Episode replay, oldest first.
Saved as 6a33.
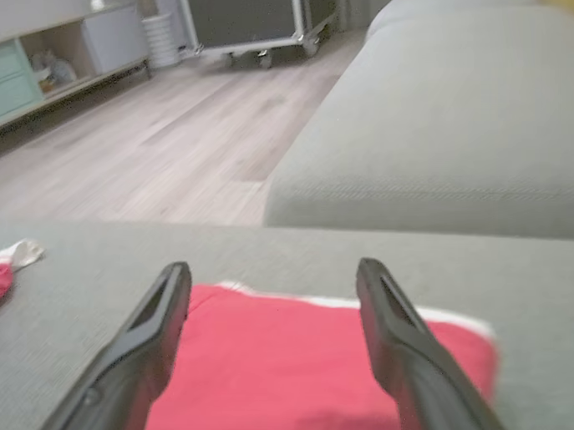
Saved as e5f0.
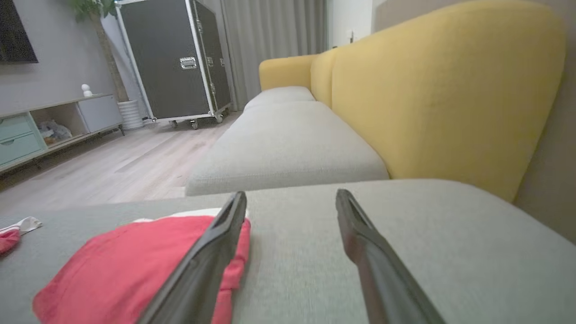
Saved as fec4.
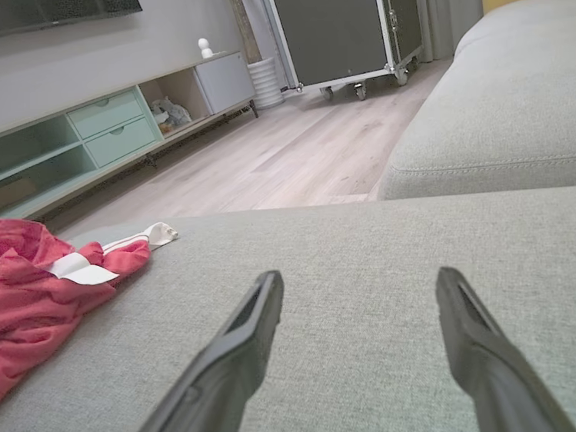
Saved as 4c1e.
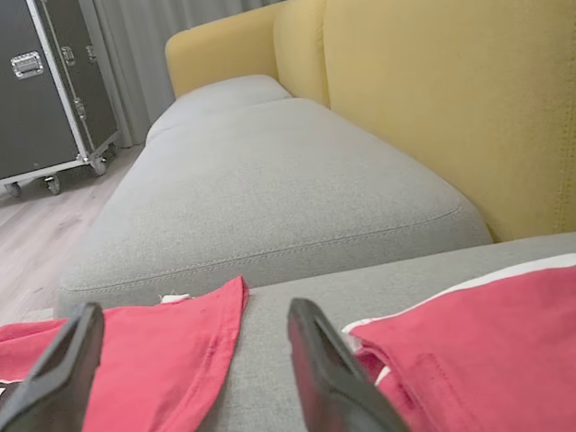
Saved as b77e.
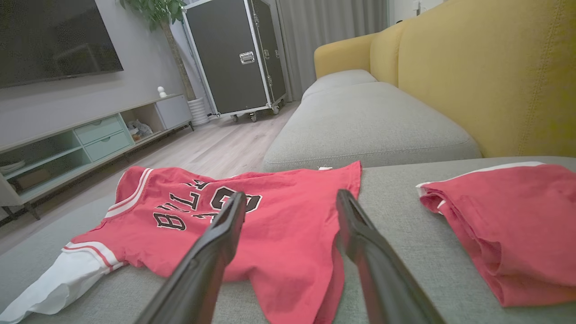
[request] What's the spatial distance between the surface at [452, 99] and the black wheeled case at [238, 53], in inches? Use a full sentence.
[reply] The distance of the surface at [452, 99] from the black wheeled case at [238, 53] is about 88.7 inches.
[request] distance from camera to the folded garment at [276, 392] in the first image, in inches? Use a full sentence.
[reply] The camera is separated from the folded garment at [276, 392] in the first image by 6.3 inches.
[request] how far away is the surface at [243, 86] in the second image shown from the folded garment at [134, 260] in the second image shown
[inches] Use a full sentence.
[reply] The real-world distance between the folded garment at [134, 260] in the second image shown and the surface at [243, 86] in the second image shown is approximately 138.7 inches.
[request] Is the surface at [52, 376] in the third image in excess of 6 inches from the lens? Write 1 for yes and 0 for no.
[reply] 1
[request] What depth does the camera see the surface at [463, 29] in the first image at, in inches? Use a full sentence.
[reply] The surface at [463, 29] in the first image has a depth from the camera of 38.6 inches.
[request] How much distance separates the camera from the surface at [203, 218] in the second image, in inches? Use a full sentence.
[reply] Along the camera's viewing axis, the surface at [203, 218] in the second image is 10.1 inches out.
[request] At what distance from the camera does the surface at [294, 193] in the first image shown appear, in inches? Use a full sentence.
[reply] The depth of the surface at [294, 193] in the first image shown is 21.3 inches.
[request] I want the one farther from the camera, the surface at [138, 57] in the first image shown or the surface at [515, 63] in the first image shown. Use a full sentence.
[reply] Of the surface at [138, 57] in the first image shown and the surface at [515, 63] in the first image shown, the camera is farther from the surface at [138, 57] in the first image shown.
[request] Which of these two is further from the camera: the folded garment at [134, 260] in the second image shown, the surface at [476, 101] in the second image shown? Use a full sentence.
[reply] Between the folded garment at [134, 260] in the second image shown and the surface at [476, 101] in the second image shown, the object deeper in the scene is the surface at [476, 101] in the second image shown.
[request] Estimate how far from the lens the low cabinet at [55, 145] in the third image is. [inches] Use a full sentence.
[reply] Along the camera's viewing axis, the low cabinet at [55, 145] in the third image is 84.4 inches out.
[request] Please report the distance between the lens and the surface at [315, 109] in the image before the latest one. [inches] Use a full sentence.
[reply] Looking through the camera, the surface at [315, 109] in the image before the latest one is about 48.7 inches away.
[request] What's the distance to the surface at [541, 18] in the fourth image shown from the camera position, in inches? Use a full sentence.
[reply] Measured from the camera, the surface at [541, 18] in the fourth image shown is 19.8 inches away.
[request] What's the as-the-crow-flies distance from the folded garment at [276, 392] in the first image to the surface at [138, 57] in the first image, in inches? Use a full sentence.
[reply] The actual distance between the folded garment at [276, 392] in the first image and the surface at [138, 57] in the first image is close to 117.5 inches.
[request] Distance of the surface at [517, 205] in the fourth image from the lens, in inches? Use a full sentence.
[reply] The distance between the lens and the surface at [517, 205] in the fourth image is 22.8 inches.
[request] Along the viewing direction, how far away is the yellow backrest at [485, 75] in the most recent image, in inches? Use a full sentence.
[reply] The yellow backrest at [485, 75] in the most recent image lies at roughly 19.5 inches from the camera.
